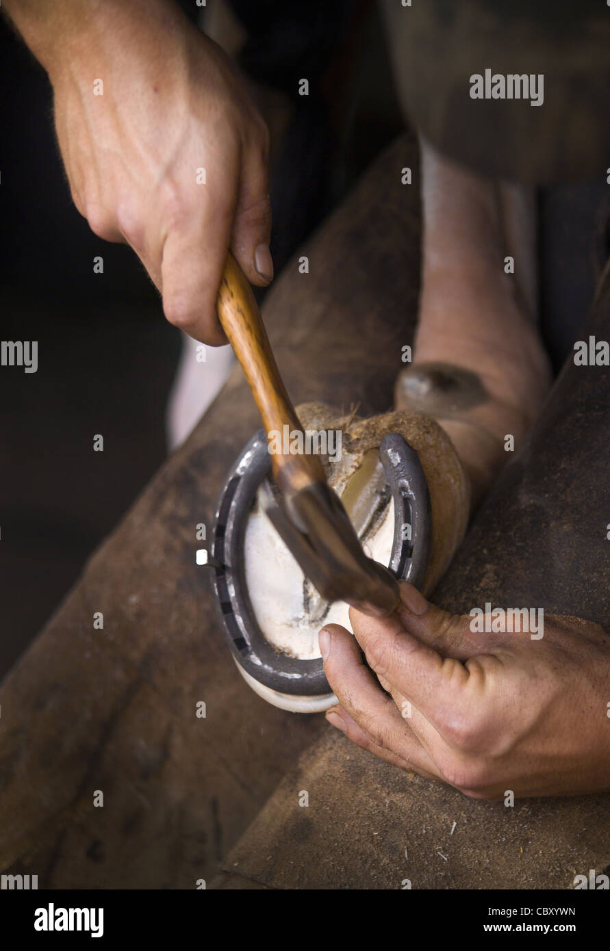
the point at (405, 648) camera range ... 664 mm
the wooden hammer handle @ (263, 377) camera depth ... 677 mm
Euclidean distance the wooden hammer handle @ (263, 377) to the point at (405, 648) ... 165 mm
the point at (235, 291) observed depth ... 682 mm
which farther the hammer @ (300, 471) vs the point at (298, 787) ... the point at (298, 787)
